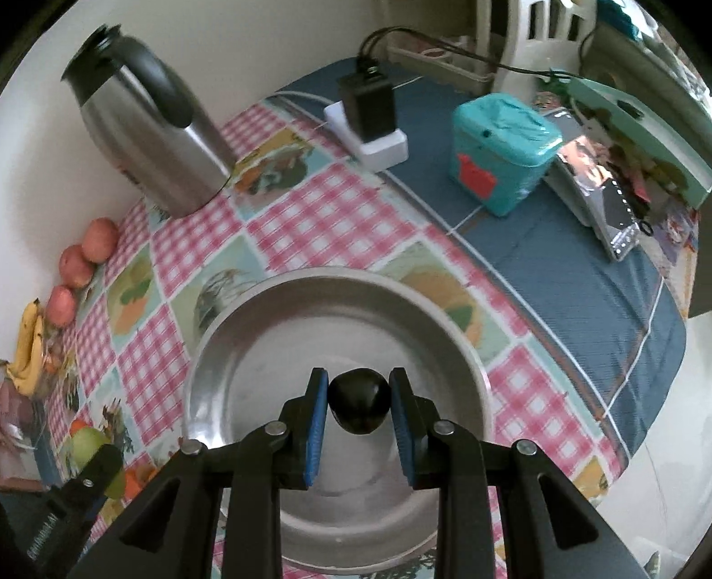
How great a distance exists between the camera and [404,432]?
7.8cm

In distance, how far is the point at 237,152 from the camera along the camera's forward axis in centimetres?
31.7

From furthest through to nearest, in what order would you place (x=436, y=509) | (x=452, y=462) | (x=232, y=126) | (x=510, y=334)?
1. (x=232, y=126)
2. (x=510, y=334)
3. (x=436, y=509)
4. (x=452, y=462)

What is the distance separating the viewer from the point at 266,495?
4.7 centimetres

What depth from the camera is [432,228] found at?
0.226m

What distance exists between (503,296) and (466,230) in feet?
0.214

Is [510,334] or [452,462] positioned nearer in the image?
[452,462]

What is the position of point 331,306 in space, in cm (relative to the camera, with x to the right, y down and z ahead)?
(-1.8, 1.3, 20.8)

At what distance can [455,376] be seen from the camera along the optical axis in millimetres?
166

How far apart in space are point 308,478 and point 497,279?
7.79 inches

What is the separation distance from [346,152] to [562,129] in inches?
9.00

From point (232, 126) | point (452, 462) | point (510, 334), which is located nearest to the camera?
point (452, 462)

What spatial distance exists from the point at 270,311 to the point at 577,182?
0.297 m

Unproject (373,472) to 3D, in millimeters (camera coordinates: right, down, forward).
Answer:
(12, 130, 168)

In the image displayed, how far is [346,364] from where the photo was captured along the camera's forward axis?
0.655ft

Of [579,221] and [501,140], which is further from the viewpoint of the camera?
[579,221]

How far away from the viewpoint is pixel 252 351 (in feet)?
0.694

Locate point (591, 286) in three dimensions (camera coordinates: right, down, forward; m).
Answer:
(0.211, -0.007, 0.183)

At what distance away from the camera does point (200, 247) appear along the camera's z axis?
0.265m

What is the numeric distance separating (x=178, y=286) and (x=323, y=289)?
0.577 ft

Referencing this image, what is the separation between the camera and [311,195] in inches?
10.22

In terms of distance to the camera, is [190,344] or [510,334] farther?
[190,344]

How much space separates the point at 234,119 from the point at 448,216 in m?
0.368
